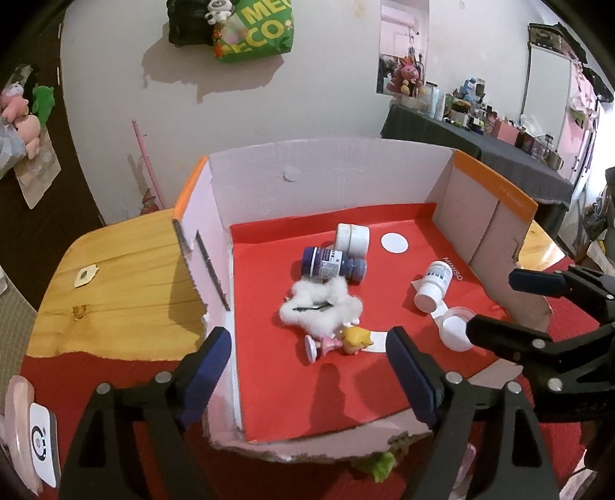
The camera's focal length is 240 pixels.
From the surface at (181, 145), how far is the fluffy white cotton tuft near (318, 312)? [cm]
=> 120.0 cm.
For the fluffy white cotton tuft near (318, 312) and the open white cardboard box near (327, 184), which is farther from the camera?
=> The open white cardboard box.
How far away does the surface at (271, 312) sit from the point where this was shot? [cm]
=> 19.8 cm.
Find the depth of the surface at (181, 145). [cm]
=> 95.4 cm.
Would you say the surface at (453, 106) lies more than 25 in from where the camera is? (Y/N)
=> Y.
